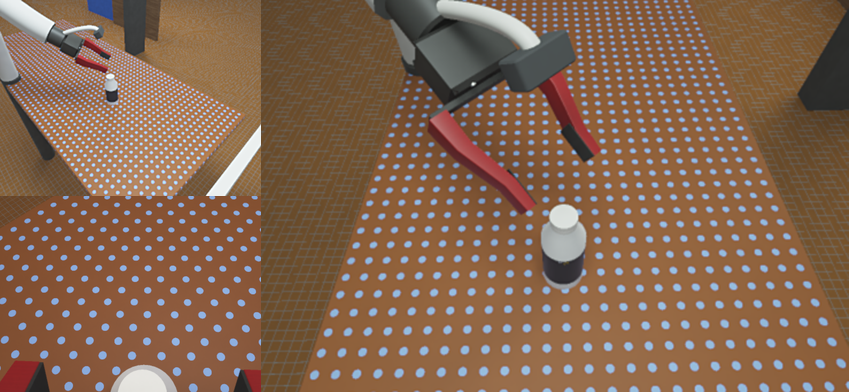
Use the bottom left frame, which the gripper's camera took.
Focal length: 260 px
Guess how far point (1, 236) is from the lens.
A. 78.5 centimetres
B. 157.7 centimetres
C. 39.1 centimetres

C

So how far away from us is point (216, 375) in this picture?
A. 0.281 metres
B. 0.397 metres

A

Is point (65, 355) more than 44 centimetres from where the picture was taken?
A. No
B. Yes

A

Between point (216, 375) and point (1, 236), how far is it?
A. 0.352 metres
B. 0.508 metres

A

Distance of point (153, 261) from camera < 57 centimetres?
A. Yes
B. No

A

